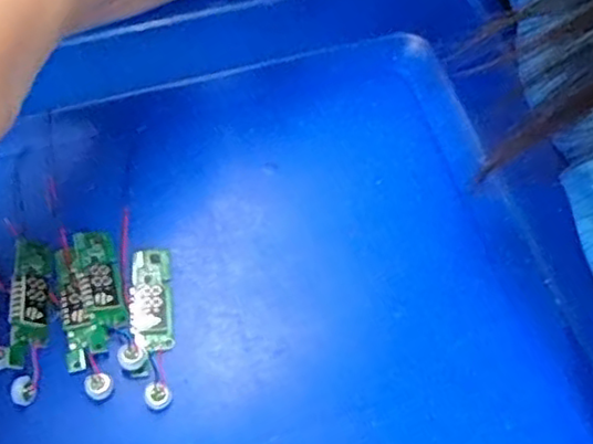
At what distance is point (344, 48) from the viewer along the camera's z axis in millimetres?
280

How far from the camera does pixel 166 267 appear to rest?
0.234 m

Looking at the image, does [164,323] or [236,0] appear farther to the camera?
[236,0]

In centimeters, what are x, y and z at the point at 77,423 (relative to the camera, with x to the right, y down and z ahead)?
(-6.9, 6.4, 22.4)

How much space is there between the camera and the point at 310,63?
27.8 cm

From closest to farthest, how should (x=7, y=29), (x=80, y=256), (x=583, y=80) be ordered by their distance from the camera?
(x=7, y=29) → (x=583, y=80) → (x=80, y=256)

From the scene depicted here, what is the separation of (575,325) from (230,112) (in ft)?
0.467

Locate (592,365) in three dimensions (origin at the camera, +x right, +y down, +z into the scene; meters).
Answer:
(0.094, 0.045, 0.229)

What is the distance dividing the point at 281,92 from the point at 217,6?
4.0 cm

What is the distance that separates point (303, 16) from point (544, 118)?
0.342ft

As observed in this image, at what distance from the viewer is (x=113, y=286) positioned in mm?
225

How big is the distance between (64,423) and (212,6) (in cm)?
15.4

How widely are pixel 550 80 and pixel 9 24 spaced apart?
0.483 ft

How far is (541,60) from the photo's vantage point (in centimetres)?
20.9

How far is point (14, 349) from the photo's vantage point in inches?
8.29

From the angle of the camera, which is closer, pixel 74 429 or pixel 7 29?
pixel 7 29

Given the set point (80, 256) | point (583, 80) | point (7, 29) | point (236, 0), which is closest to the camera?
point (7, 29)

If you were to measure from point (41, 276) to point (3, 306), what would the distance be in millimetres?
15

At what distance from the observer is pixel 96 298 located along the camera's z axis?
22.2 centimetres

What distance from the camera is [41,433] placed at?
0.220 metres

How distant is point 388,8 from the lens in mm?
278

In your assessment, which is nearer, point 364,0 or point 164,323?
point 164,323

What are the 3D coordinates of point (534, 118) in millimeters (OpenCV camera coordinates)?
(70, -31, 213)
